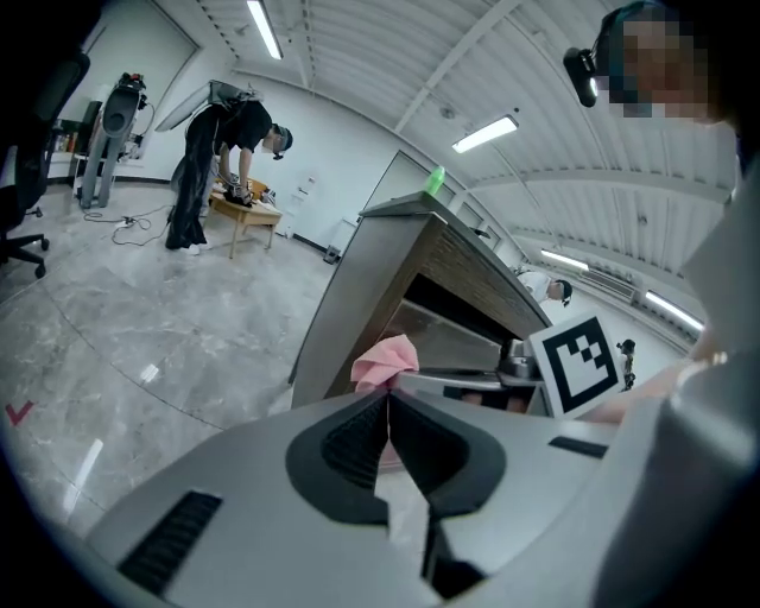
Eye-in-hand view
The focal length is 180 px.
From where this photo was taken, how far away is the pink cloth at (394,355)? 7 in
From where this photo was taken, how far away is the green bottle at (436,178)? 16 in
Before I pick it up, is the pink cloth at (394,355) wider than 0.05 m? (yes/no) no
